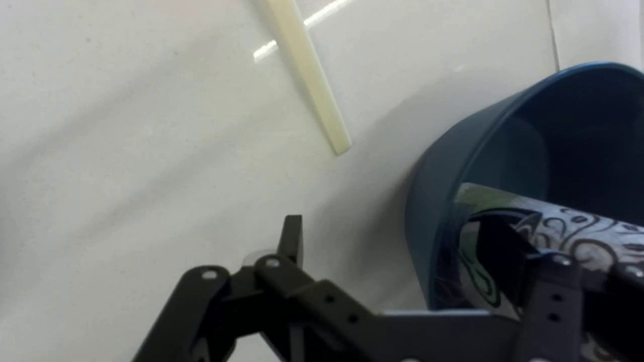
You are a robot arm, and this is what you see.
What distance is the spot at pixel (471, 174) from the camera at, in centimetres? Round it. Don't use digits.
Twenty-four centimetres.
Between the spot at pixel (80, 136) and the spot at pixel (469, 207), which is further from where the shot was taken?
The spot at pixel (469, 207).
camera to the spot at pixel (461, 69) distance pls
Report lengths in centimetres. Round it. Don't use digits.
Twenty-two centimetres.
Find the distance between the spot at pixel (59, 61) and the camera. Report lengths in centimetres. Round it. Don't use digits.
Fourteen centimetres.
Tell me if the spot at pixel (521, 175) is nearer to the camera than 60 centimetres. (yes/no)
Yes.
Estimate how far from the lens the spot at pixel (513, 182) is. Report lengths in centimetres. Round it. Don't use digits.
Twenty-six centimetres.
